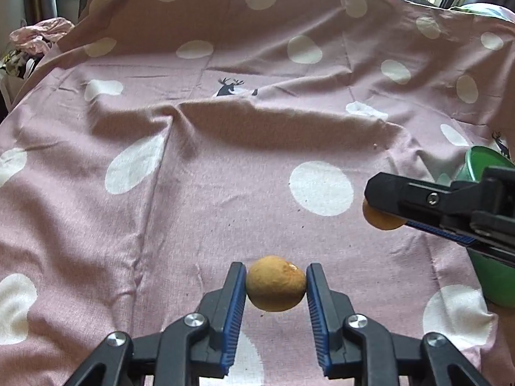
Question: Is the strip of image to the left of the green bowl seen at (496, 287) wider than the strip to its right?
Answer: Yes

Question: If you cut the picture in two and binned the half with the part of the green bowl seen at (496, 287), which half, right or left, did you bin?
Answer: Right

